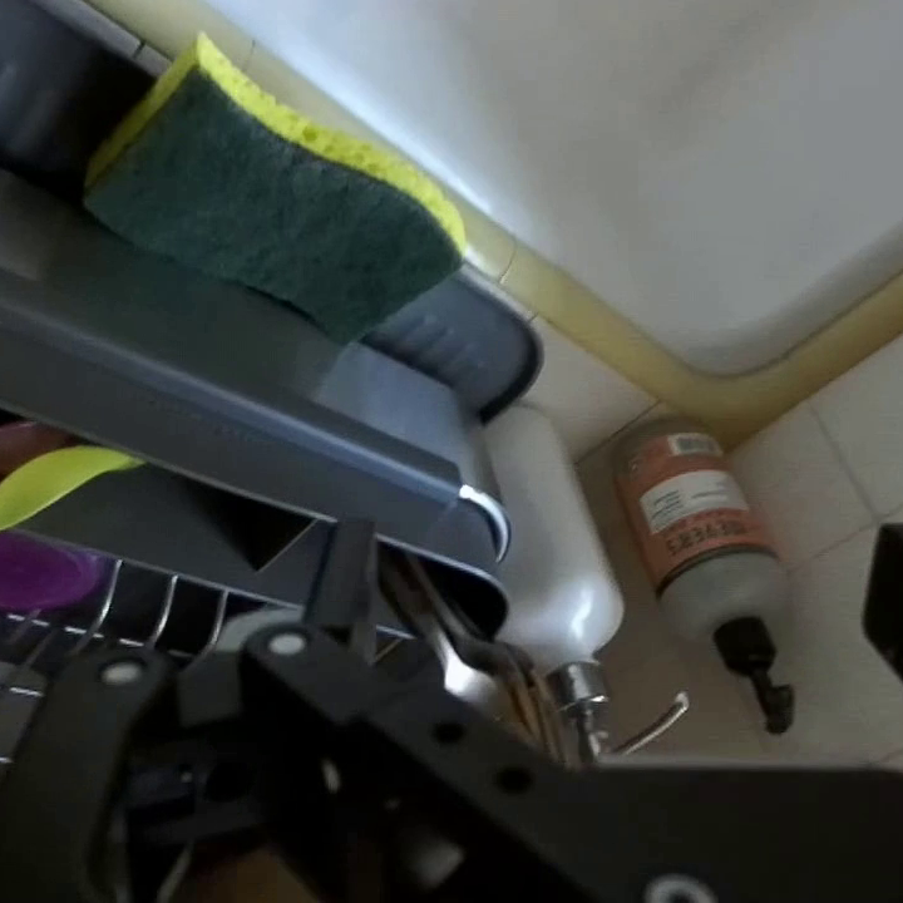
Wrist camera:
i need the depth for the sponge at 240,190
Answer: 12.0 inches.
